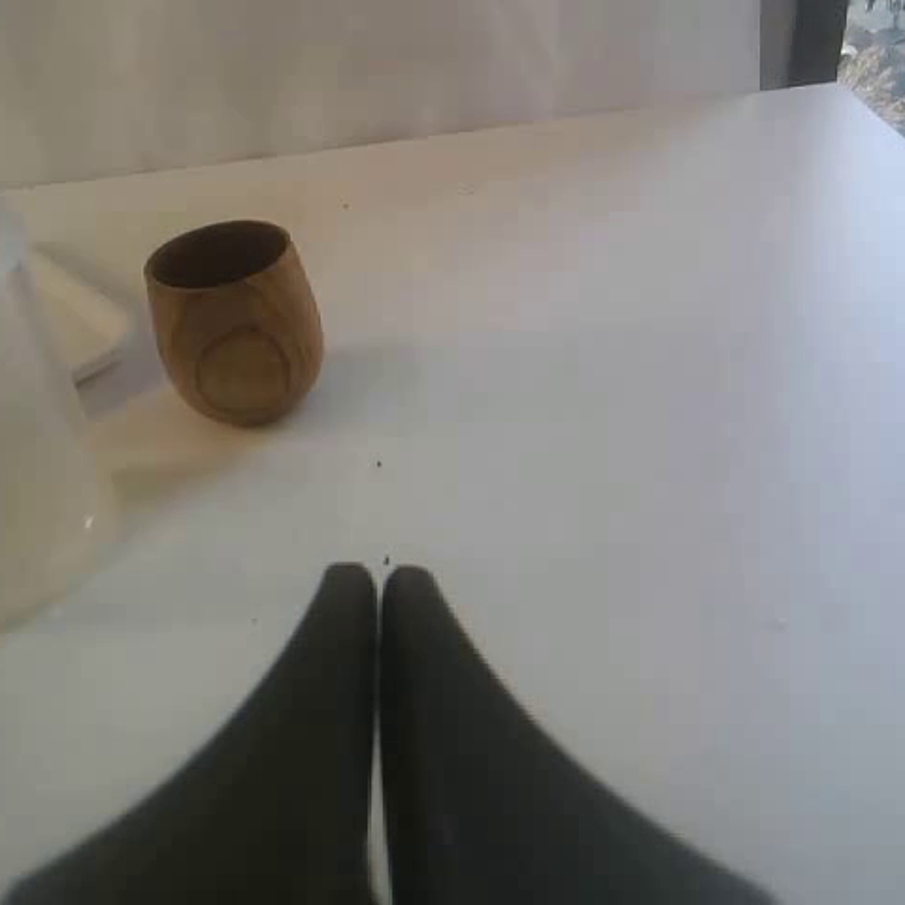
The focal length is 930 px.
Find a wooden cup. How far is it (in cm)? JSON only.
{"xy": [230, 296], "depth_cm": 41.6}
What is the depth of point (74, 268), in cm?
67.6
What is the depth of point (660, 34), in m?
0.72
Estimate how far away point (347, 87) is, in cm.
75.4
